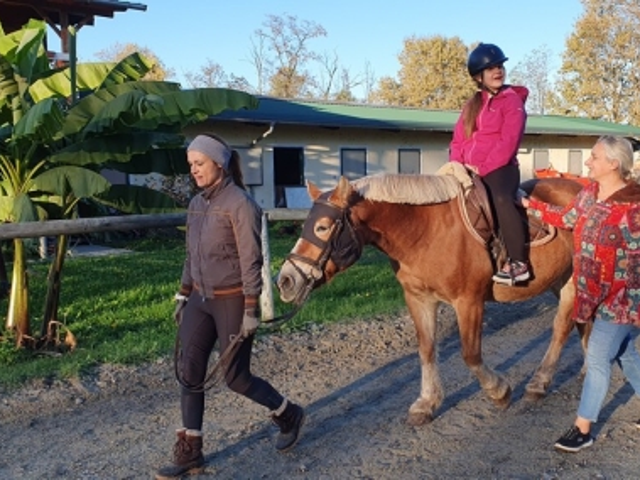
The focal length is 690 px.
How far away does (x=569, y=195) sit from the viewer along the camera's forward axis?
5.23m

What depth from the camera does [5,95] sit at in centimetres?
658

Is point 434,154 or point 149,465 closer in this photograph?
point 149,465

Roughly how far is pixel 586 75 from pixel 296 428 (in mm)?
47024

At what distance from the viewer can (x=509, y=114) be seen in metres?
4.50

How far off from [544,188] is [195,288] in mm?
2824

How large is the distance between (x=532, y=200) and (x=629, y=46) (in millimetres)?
42057

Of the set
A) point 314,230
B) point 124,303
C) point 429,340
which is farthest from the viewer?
point 124,303

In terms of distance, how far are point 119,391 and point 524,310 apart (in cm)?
473

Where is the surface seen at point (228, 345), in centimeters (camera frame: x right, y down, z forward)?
(-47, 55, 370)

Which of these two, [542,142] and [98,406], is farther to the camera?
[542,142]

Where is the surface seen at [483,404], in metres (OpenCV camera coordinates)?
(1.14, 1.15, 4.76)

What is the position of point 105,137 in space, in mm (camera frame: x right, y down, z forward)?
(-1958, -940, 6601)

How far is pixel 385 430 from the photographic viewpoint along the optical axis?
4347 mm

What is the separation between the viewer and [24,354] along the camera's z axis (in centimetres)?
633

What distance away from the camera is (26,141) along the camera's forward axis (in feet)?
20.7

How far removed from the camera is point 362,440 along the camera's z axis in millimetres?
4194

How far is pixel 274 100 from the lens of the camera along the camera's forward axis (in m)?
21.9

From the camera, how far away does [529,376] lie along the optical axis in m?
5.48

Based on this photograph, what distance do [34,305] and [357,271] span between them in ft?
14.9

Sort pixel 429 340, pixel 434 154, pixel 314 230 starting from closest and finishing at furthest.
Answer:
pixel 314 230 < pixel 429 340 < pixel 434 154

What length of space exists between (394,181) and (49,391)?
9.77ft
